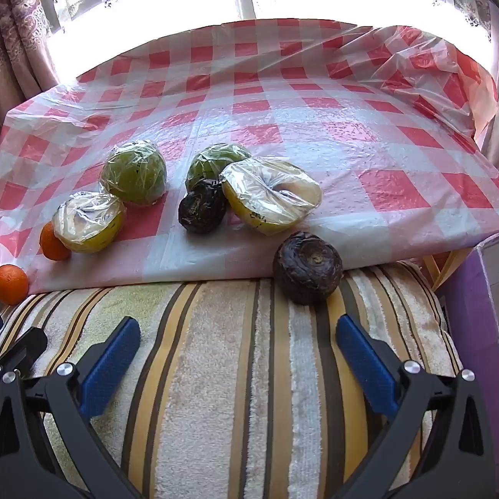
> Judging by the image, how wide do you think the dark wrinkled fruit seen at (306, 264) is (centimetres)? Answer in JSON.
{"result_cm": 3.8}
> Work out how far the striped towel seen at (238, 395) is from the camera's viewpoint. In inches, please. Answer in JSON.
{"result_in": 3.1}
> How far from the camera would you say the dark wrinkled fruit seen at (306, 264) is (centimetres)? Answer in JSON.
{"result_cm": 12.2}
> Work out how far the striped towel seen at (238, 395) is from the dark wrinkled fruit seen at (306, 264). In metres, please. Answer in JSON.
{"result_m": 0.074}
